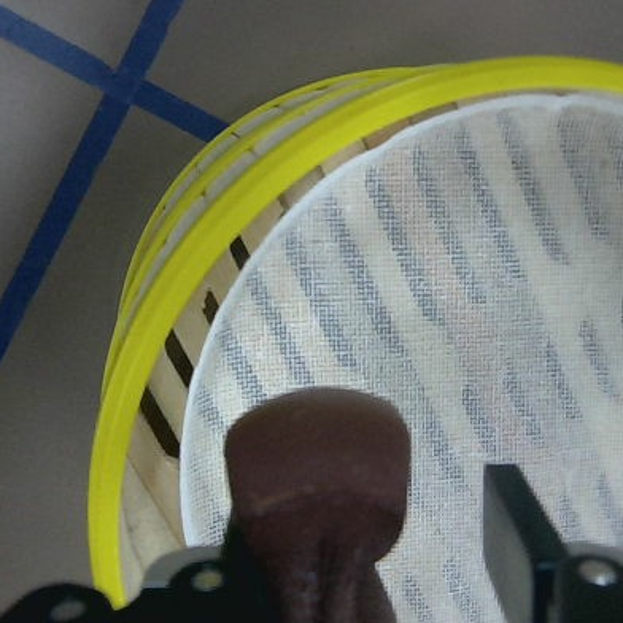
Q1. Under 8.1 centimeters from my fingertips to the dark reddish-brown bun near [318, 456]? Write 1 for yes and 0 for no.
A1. 1

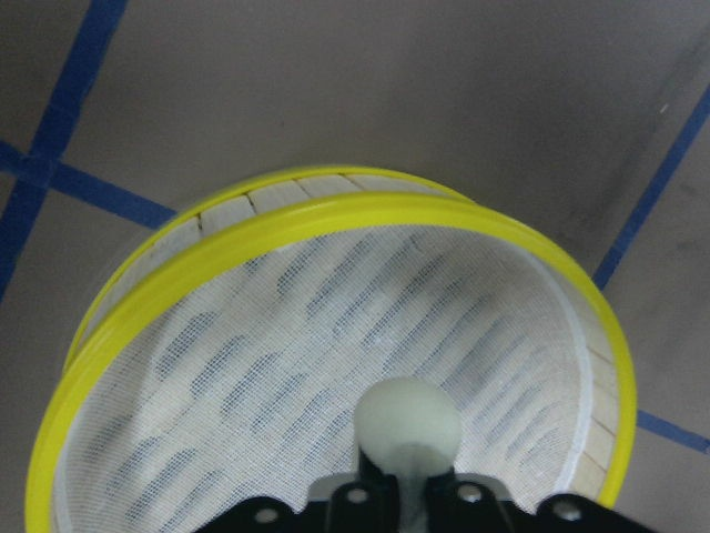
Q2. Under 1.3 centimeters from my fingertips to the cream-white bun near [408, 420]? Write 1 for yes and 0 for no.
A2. 0

